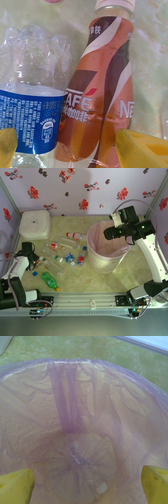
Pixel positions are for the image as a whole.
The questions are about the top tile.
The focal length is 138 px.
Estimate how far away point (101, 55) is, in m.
0.099
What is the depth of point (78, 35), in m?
0.148
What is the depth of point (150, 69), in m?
0.154
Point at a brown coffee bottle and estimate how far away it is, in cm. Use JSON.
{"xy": [102, 94], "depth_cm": 9.1}
